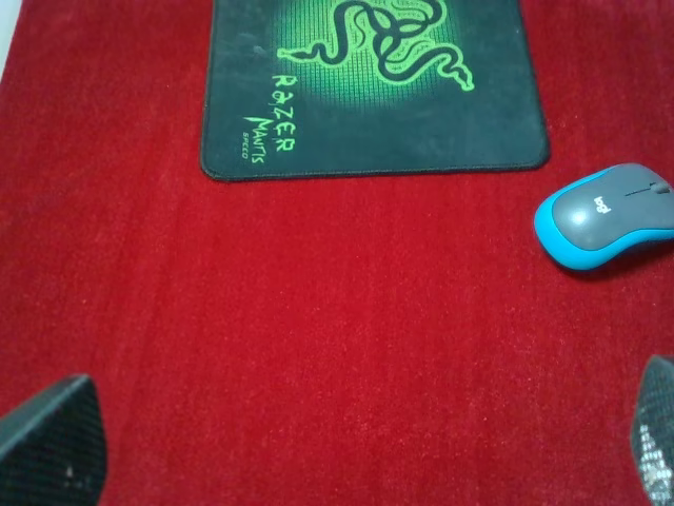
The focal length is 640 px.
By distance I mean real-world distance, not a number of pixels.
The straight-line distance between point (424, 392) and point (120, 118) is 29.4 centimetres.
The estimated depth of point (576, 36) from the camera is 50.3 centimetres.
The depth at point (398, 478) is 36.1 centimetres.
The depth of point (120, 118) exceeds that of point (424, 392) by 9.2 centimetres.
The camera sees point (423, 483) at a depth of 35.9 centimetres.
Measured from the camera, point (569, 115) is 46.9 centimetres away.
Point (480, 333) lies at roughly 39.6 centimetres from the camera.
